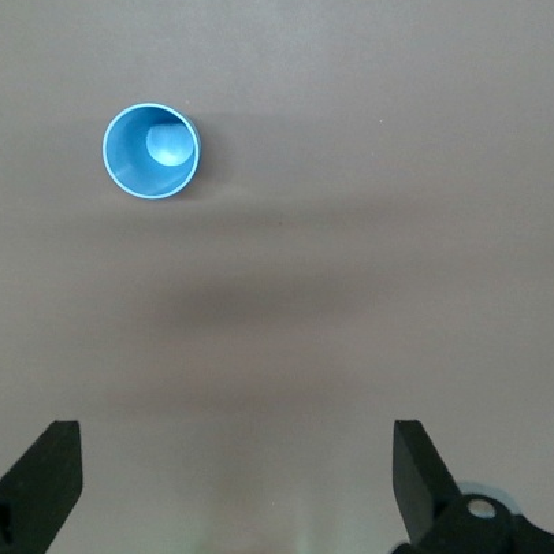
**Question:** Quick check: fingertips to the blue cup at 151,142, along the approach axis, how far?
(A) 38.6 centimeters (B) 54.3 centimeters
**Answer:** A

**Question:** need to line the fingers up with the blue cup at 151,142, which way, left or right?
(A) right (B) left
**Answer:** B

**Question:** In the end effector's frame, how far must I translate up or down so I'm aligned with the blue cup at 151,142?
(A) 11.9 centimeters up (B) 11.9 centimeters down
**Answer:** A

